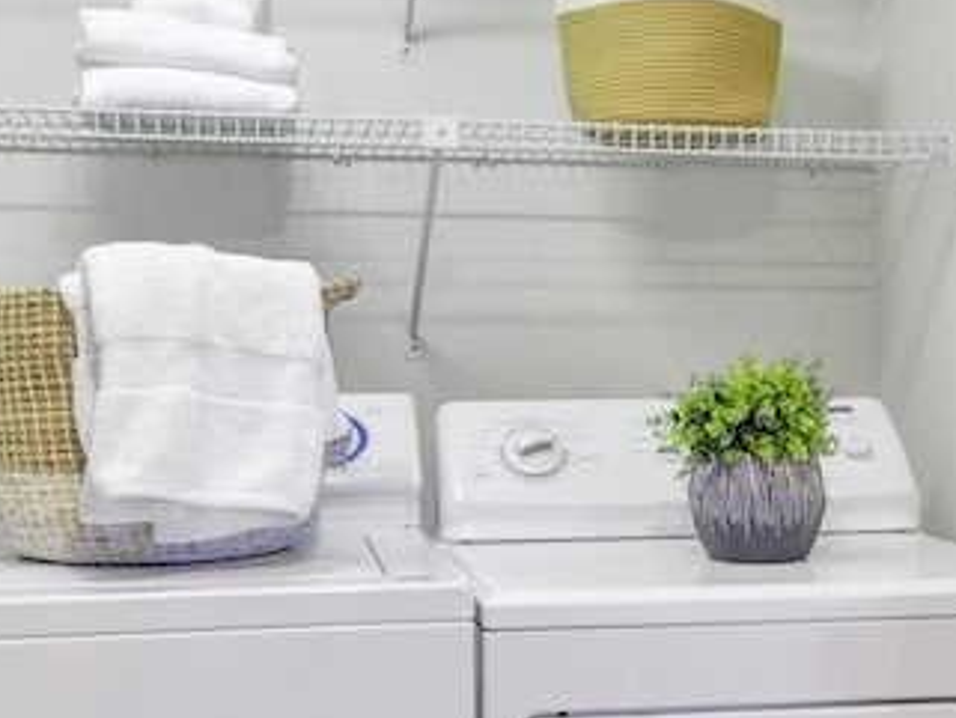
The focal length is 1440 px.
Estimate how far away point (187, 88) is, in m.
1.767
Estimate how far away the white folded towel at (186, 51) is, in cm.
177.2
